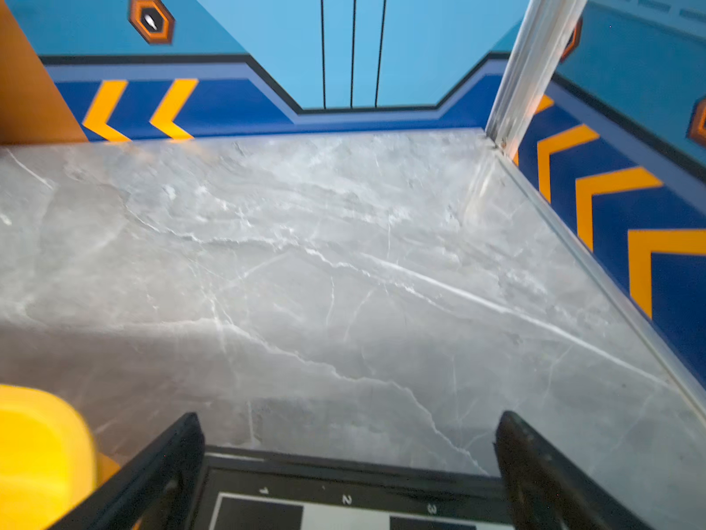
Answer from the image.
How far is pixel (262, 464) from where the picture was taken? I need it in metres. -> 0.133 metres
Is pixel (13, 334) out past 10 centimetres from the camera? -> yes
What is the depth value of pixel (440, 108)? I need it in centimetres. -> 44.3 centimetres
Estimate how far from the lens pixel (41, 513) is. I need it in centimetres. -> 14.1 centimetres
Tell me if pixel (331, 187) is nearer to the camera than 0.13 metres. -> no
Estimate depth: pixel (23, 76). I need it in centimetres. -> 33.8 centimetres
